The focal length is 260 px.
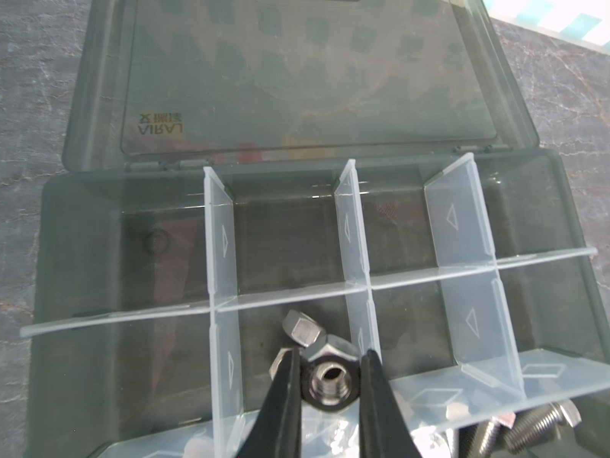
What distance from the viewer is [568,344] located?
0.16 m

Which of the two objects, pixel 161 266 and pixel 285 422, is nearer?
pixel 285 422

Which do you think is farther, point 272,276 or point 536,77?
point 536,77

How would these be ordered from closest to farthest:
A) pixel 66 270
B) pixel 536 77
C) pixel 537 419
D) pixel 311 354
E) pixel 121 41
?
pixel 311 354 → pixel 66 270 → pixel 537 419 → pixel 121 41 → pixel 536 77

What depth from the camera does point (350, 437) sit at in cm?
6.3

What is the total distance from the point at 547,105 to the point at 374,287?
0.850 ft

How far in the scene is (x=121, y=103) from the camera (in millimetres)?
172

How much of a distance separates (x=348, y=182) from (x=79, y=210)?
0.466 feet

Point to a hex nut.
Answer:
(328, 383)

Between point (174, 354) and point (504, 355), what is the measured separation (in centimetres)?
18.9

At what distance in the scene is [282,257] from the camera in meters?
0.18

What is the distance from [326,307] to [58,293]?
137 millimetres

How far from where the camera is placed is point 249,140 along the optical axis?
188 millimetres

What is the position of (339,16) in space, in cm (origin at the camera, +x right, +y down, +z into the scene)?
(3.0, -17.1, 21.3)

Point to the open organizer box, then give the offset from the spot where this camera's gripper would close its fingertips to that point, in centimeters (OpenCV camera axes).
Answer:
[78, 238], offset (-12.5, -4.4, 4.9)

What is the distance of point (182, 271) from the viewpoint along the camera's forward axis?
6.81 inches

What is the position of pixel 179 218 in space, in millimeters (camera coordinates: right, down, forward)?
(-82, -7, 177)

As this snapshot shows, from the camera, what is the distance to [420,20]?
21.9cm

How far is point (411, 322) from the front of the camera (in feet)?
0.58
